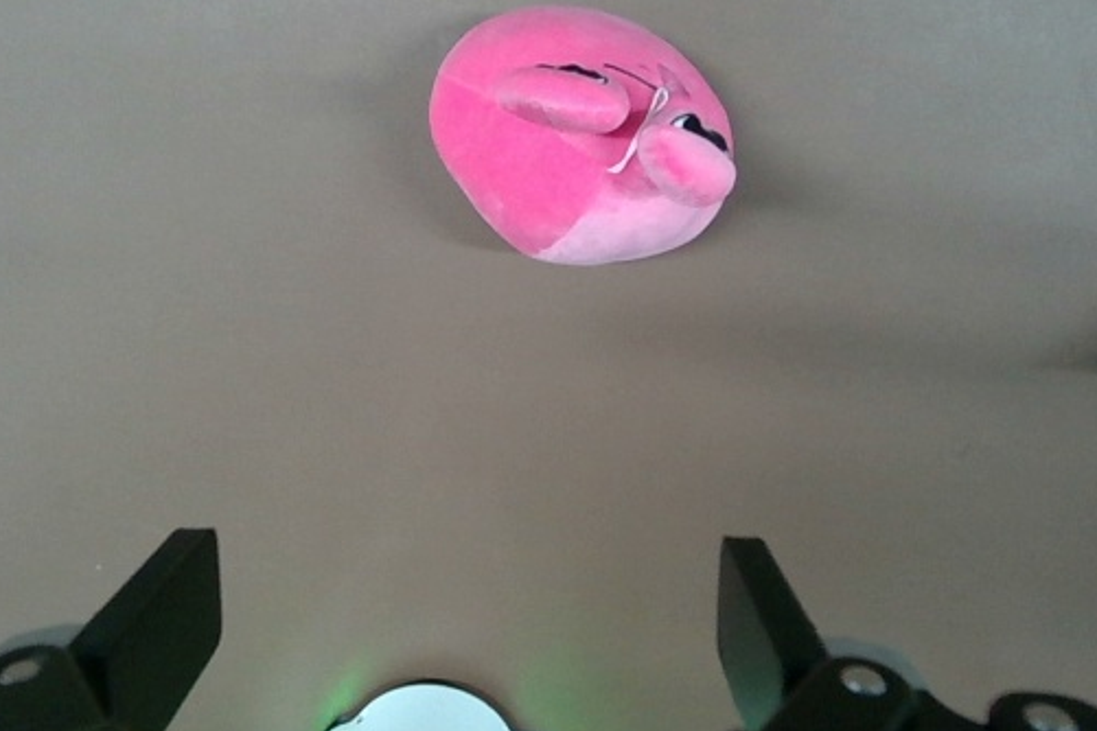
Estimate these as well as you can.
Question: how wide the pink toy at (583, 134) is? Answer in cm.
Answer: 14.7 centimetres.

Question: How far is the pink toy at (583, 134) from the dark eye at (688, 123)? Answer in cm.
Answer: 5.2 centimetres.

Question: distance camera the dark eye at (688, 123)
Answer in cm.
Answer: 41.7 centimetres.

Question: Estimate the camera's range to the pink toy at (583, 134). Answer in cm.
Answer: 42.8 centimetres.

